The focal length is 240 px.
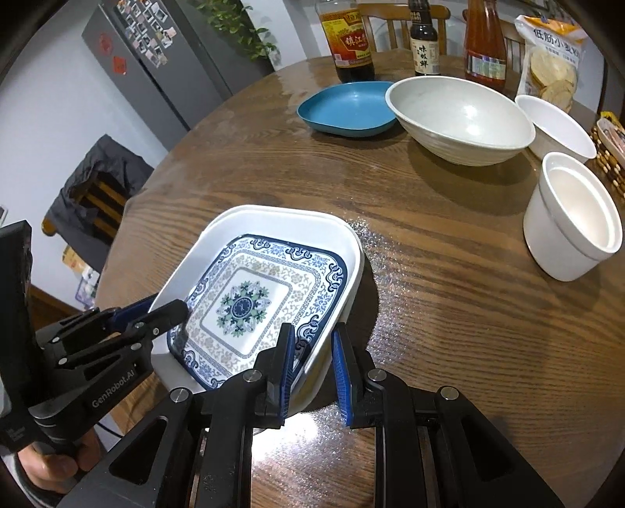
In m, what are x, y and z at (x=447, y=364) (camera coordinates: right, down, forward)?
(0.083, 0.058, 0.119)

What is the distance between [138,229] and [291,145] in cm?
25.9

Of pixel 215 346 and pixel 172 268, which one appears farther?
pixel 172 268

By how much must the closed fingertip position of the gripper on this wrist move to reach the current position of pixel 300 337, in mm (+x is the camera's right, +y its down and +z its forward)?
(-7, 4, 8)

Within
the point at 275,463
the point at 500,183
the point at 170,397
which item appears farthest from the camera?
the point at 500,183

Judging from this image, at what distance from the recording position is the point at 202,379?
14.3 centimetres

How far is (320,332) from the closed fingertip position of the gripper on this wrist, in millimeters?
7

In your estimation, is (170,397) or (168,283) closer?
(170,397)

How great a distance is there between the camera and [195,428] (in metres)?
0.061

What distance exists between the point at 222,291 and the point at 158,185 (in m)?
0.305

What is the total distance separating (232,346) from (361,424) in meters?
0.108

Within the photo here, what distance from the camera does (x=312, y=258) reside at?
0.534 feet

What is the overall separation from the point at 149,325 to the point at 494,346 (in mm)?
224

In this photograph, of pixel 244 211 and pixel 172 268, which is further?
pixel 172 268

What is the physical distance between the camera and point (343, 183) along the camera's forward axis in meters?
0.207

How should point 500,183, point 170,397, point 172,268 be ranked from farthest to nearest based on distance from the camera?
1. point 172,268
2. point 500,183
3. point 170,397

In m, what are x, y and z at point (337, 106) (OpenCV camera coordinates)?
(0.037, -0.215, 0.269)

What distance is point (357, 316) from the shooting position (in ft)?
0.495

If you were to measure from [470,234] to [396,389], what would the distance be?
0.451 ft

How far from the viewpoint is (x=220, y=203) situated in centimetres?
24.8

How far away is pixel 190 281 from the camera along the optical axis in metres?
0.186

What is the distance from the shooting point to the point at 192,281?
0.186 meters

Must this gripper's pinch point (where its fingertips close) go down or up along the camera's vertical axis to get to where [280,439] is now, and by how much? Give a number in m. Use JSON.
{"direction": "down", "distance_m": 0.075}

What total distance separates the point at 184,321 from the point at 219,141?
0.304 meters

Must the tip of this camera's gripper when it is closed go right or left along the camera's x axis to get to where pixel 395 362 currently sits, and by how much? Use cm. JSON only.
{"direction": "right", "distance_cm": 5.0}

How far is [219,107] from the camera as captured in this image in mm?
444

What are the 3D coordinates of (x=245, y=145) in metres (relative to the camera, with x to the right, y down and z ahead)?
(-0.090, -0.169, 0.297)
